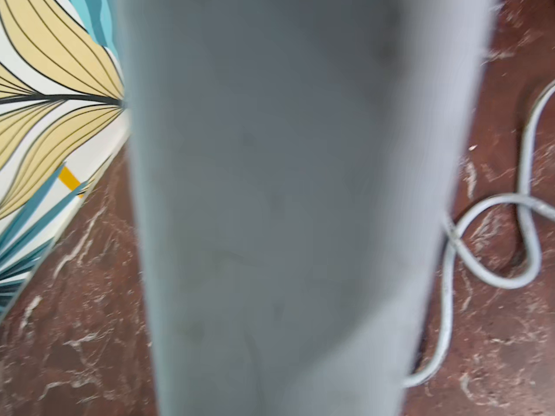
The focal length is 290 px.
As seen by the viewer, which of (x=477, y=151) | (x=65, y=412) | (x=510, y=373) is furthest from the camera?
(x=65, y=412)

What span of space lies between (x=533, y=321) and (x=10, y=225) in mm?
605

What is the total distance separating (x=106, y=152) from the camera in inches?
18.21

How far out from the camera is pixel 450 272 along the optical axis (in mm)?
265

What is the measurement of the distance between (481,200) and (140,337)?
37.7 cm

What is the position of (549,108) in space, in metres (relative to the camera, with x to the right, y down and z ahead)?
(0.242, -0.084, 0.280)

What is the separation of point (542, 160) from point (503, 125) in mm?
42

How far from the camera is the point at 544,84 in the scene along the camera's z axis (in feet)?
0.942

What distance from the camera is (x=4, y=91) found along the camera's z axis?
1.082 feet

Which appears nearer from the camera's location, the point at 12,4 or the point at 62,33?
the point at 12,4

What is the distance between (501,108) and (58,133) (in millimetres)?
534

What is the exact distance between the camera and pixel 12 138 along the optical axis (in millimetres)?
356

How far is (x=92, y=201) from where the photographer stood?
42.4 centimetres

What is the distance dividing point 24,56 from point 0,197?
180mm

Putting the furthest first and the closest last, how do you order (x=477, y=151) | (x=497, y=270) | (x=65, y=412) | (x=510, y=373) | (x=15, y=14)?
(x=65, y=412) > (x=15, y=14) > (x=477, y=151) > (x=497, y=270) > (x=510, y=373)

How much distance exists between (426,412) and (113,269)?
0.368 metres

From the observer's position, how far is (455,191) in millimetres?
282

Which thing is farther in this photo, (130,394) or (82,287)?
(82,287)

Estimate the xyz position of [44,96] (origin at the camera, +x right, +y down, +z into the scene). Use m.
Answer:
(-0.309, -0.138, 0.364)

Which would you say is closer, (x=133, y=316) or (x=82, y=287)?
(x=133, y=316)

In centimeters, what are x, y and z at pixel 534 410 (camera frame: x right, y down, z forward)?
(18.3, 13.6, 22.6)

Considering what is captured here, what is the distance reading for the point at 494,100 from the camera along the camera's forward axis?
295mm

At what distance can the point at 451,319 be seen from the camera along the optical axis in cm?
25.6
